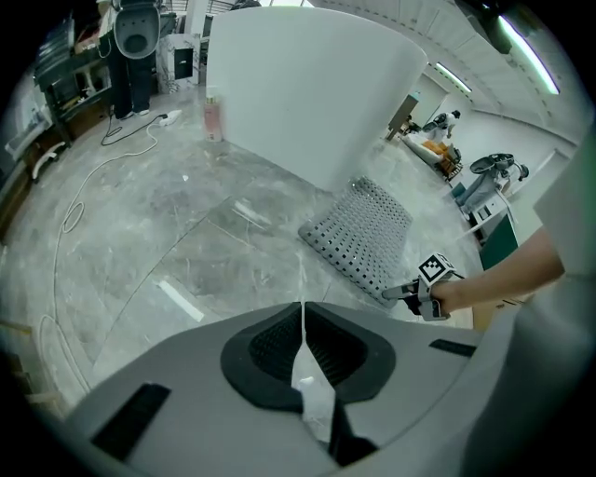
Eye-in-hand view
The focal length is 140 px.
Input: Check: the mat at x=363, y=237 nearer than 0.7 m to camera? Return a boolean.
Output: true
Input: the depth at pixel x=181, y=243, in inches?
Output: Close to 12.2 in.
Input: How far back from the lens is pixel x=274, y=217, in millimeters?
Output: 430 mm, roughly.
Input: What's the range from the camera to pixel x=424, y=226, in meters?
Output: It's about 0.721 m away.
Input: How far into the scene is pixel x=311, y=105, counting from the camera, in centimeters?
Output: I'd say 34.2 cm.
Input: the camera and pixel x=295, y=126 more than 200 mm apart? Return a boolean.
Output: true
